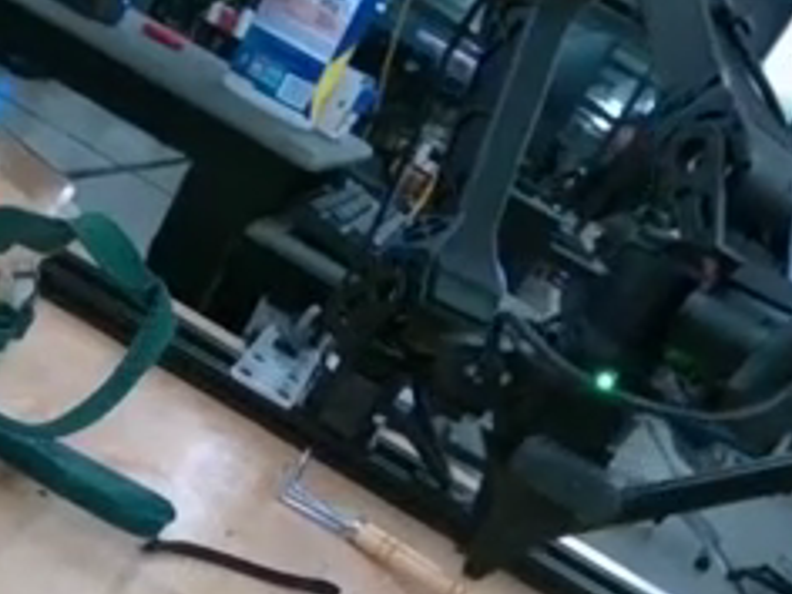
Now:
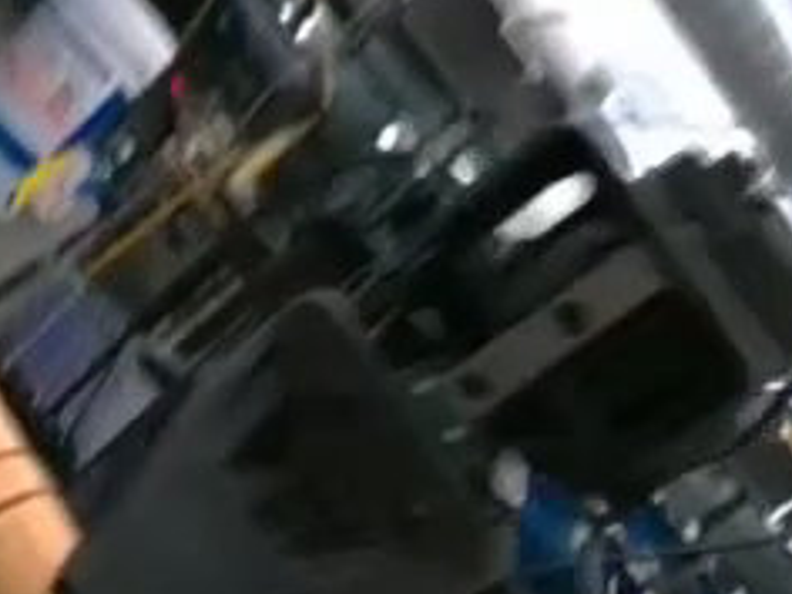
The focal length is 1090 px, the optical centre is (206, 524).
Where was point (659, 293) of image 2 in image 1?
moved
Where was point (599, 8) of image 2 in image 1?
out of view
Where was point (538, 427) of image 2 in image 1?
moved
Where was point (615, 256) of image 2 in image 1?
moved
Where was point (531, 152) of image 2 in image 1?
moved
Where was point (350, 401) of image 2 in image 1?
moved
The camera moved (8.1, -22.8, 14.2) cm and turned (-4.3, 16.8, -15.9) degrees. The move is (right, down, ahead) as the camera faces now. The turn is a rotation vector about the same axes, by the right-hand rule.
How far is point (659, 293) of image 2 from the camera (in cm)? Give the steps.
In image 1: it moved, so can't triangulate
Depth by eye: about 17.9 cm
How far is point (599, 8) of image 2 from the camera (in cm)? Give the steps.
In image 1: out of view, so can't triangulate
Depth by eye: about 377.5 cm
